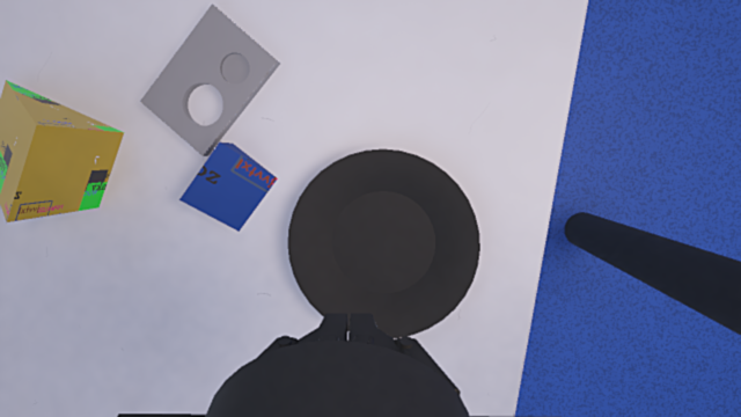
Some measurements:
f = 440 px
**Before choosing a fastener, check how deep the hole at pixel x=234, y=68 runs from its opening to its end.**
~0.3 centimetres

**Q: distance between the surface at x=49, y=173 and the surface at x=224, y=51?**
~14.7 centimetres

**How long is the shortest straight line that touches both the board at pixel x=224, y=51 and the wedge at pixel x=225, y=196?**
~0.9 centimetres

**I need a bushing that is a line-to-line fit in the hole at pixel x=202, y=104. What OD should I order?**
~3.3 centimetres

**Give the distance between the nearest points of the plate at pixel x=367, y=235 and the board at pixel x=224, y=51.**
~7.8 centimetres

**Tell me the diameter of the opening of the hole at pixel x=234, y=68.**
~2.3 centimetres

